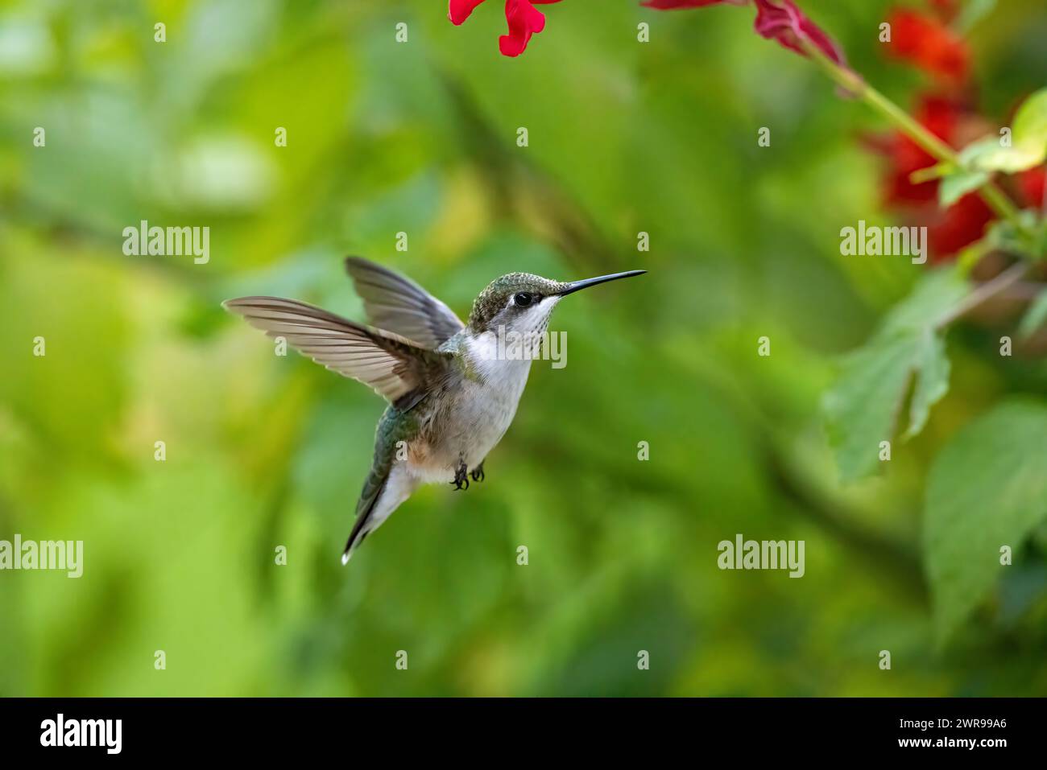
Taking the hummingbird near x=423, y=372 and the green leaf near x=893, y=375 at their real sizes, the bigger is the hummingbird.
